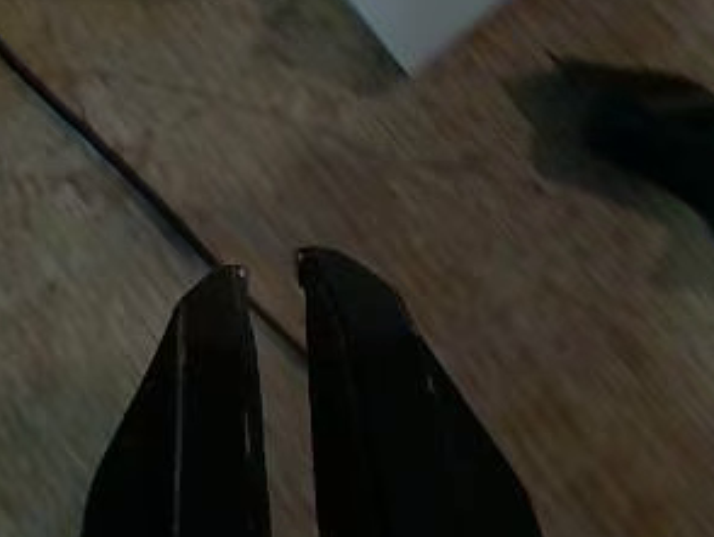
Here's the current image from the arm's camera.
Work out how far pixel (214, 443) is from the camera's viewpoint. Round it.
0.08 metres
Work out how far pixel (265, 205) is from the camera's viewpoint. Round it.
0.18 metres
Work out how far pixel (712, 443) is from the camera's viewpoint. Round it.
0.17 metres
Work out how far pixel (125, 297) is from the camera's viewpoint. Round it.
0.19 metres
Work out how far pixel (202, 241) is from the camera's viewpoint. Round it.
0.18 metres
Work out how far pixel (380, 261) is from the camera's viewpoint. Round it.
0.18 metres
